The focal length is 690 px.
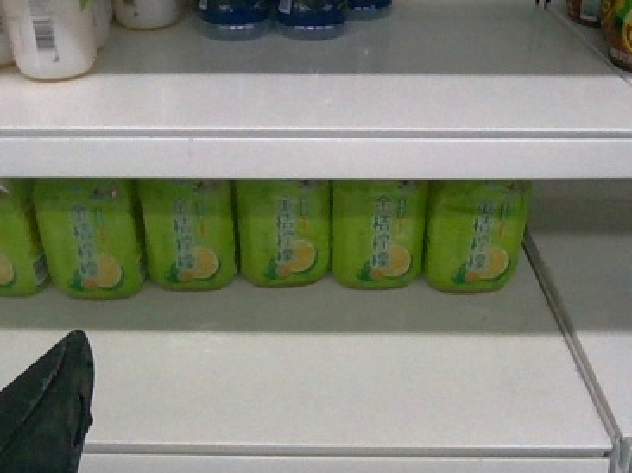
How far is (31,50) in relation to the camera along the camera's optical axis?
531mm

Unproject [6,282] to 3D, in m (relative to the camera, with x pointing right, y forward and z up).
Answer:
(-0.321, 0.717, -0.047)

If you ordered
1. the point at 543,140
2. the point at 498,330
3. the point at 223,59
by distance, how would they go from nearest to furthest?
the point at 543,140 → the point at 223,59 → the point at 498,330

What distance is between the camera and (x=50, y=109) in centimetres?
50.9

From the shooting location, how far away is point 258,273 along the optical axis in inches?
29.12

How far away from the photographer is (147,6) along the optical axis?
659 millimetres

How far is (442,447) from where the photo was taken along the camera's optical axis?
23.62 inches

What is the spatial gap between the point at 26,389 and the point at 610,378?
656mm

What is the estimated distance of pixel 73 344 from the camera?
3.77 inches

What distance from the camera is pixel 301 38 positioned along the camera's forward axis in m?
0.65

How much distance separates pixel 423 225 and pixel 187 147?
313mm

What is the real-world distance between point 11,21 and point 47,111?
0.09 m

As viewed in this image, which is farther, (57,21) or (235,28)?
(235,28)

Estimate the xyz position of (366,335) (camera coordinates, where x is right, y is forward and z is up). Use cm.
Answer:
(5.0, 69.9, -9.8)

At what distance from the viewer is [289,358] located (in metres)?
0.67

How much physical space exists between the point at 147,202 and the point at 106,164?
0.642ft

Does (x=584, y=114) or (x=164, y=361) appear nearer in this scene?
(x=584, y=114)

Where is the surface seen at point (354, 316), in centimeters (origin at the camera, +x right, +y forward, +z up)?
(3.9, 72.3, -8.2)

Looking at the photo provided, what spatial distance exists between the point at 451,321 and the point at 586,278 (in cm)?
17.2

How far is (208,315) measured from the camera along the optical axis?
2.362ft

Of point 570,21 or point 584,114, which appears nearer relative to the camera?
point 584,114

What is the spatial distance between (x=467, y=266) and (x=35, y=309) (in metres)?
0.45

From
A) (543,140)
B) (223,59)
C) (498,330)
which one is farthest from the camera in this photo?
(498,330)
